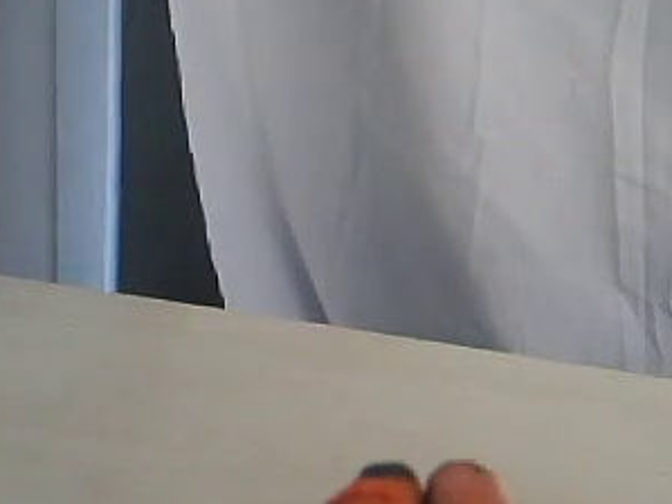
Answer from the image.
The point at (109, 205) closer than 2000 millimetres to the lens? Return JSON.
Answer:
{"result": true}
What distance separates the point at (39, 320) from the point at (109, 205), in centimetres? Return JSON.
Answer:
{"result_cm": 30.5}
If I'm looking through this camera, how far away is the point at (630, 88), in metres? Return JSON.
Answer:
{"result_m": 0.762}
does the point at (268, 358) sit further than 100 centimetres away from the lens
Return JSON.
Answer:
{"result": false}
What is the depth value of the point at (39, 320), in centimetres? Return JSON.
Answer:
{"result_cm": 66.9}
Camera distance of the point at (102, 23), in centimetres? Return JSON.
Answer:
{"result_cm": 90.8}
